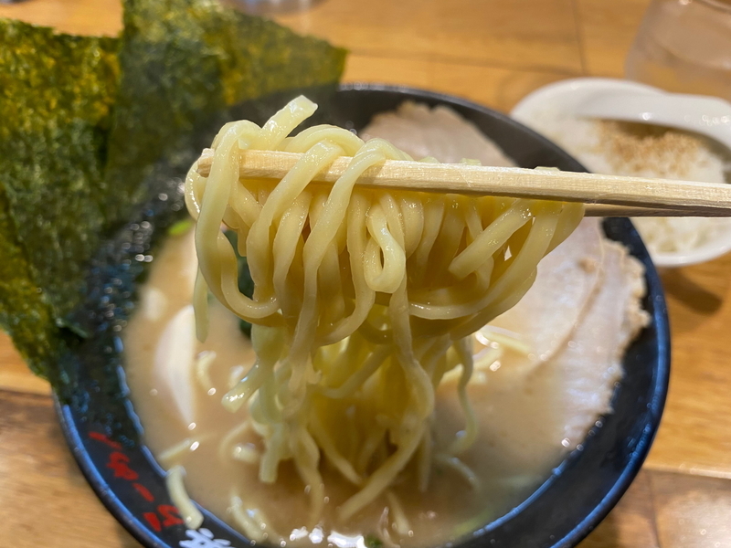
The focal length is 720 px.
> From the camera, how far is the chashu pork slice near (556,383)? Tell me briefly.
Maybe 8.5in.
